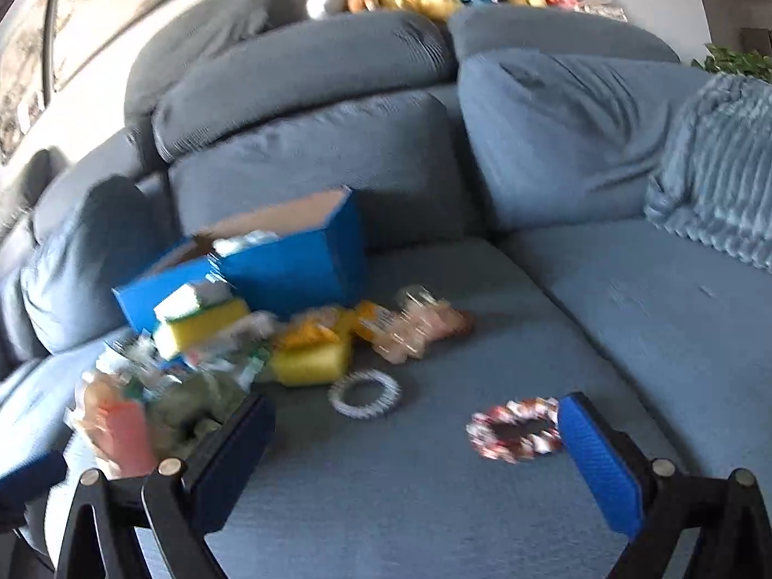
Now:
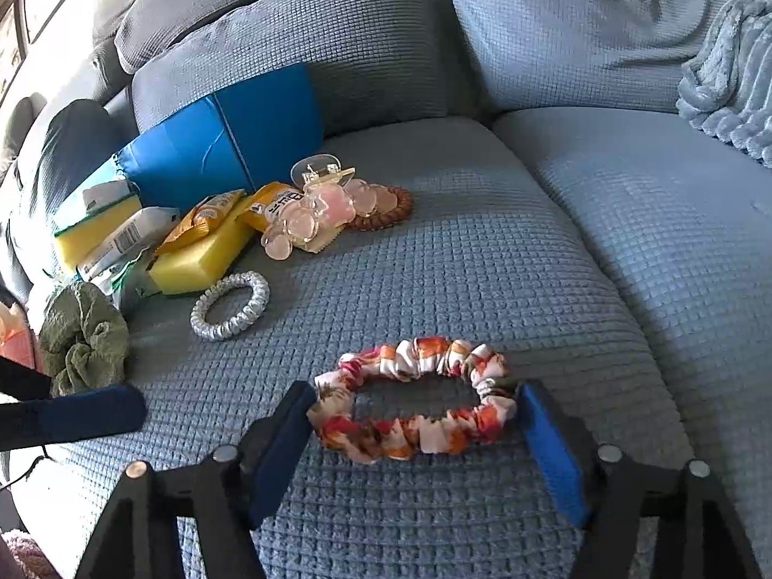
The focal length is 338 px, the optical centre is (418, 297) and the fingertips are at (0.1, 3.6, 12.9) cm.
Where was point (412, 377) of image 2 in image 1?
[520, 422]
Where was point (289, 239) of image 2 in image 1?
[403, 349]
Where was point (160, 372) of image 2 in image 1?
[316, 443]
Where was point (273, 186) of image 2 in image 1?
[366, 304]
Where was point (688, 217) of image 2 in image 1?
[655, 310]
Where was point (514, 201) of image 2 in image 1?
[538, 315]
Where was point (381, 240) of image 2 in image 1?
[463, 349]
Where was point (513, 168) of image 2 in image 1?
[529, 287]
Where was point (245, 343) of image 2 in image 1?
[395, 418]
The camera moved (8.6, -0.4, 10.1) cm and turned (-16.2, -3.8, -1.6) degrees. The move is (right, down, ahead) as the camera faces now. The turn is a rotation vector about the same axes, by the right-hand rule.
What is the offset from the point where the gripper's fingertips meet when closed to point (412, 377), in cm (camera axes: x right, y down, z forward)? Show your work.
Same point in image 1: (520, 422)
Lens distortion: too large to triangulate
Estimated depth ≈ 12.6 cm
Right of the camera = (x - centre x) × depth / focal length = (412 - 418) × 12.6 / 338 = -0.2 cm
Down from the camera = (y - centre y) × depth / focal length = (377 - 297) × 12.6 / 338 = 3.0 cm
From the fingertips = (right, down, depth) - fingertips = (-0.2, 3.0, 12.6) - (0.1, 3.6, 12.9) = (-0.3, -0.6, -0.3) cm
Between the fingers? yes
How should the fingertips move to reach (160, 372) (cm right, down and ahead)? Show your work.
Same point in image 1: (316, 443)
Lens distortion: too large to triangulate
Estimated depth ≈ 15.0 cm
Right of the camera ≈ -15.0 cm
Down from the camera ≈ 4.3 cm
From the fingertips = (right, down, depth) - fingertips = (-15.0, 4.3, 15.0) - (0.1, 3.6, 12.9) = (-15.1, 0.7, 2.1) cm
Between the fingers? no
